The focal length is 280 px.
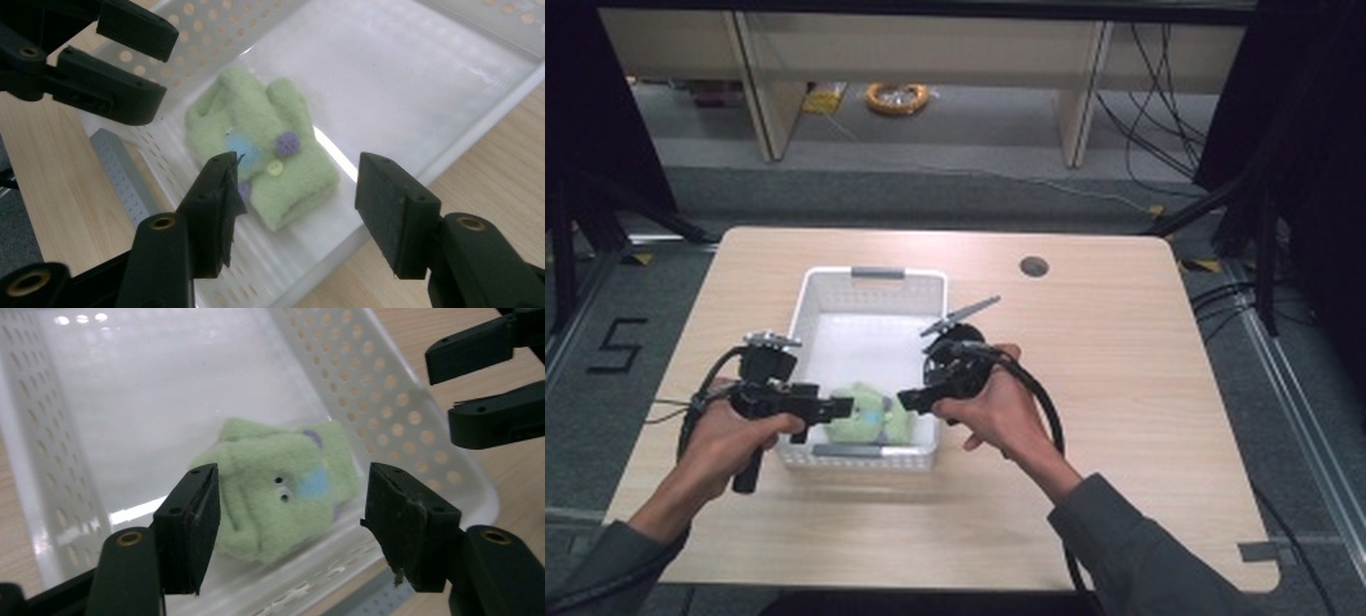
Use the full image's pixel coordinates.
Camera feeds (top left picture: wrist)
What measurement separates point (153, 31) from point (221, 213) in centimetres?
13.7

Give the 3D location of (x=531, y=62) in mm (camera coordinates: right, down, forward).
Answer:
(196, -69, 209)

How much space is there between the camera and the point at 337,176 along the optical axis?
0.573 ft

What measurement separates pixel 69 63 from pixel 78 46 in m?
0.312

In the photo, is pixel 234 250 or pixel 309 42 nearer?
pixel 234 250

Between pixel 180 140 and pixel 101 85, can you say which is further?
pixel 180 140

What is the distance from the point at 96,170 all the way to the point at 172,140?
0.081 metres

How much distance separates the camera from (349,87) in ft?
0.776

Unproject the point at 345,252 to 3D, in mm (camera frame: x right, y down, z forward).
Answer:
(44, 60, 169)

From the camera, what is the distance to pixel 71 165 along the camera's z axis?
0.273 metres

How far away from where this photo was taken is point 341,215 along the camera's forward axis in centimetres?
19.9

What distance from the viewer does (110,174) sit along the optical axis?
153mm

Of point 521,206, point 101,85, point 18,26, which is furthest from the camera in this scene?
point 521,206

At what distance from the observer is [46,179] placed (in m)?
0.274

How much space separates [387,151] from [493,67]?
10.8cm

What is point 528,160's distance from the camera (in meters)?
0.185

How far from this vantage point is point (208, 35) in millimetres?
243
